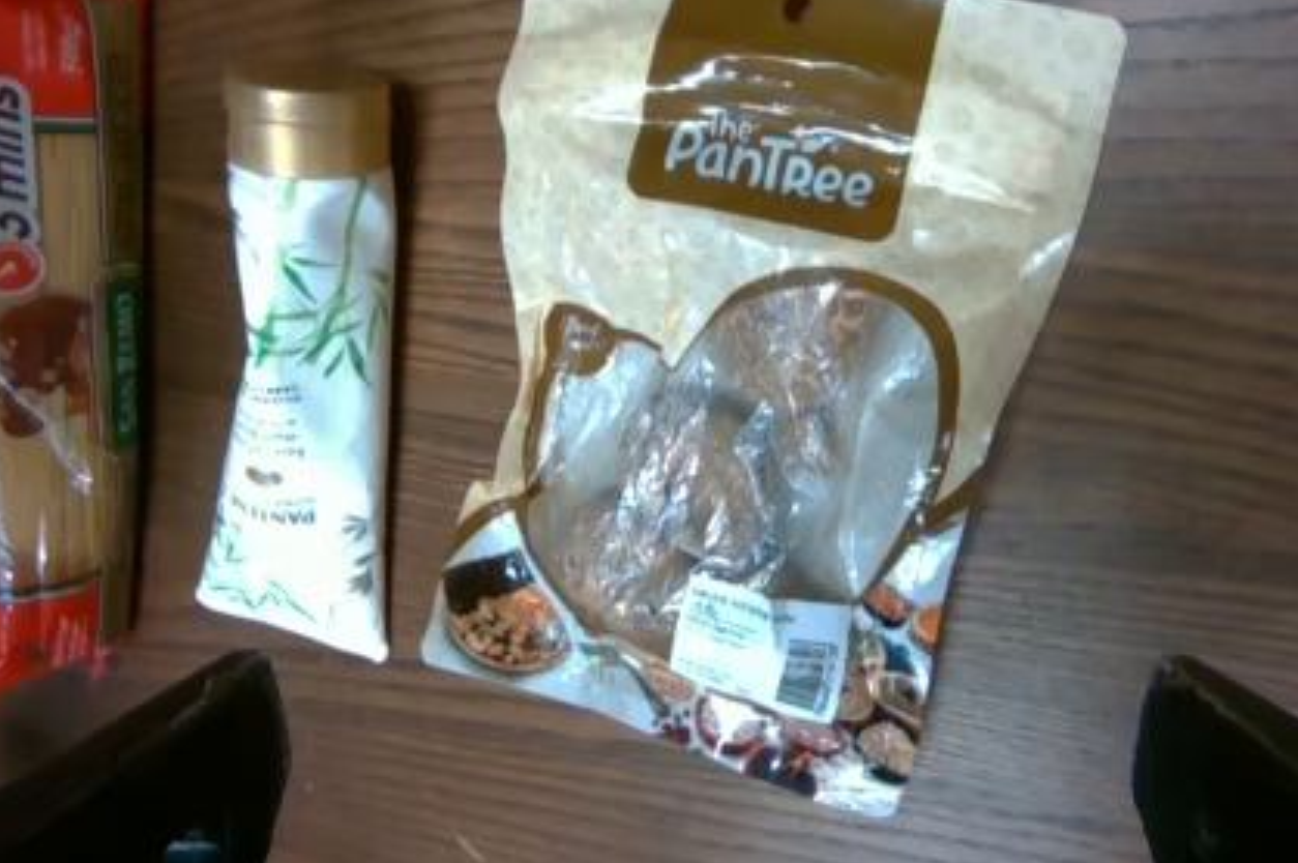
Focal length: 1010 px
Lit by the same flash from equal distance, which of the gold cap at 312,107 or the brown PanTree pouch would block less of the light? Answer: the gold cap
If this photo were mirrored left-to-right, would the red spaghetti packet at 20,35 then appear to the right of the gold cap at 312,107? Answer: yes
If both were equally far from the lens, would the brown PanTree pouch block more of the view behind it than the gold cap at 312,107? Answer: yes
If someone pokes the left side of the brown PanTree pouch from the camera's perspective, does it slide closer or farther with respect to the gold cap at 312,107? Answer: farther
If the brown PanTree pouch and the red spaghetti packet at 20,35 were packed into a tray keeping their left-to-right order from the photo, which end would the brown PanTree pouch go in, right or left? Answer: right
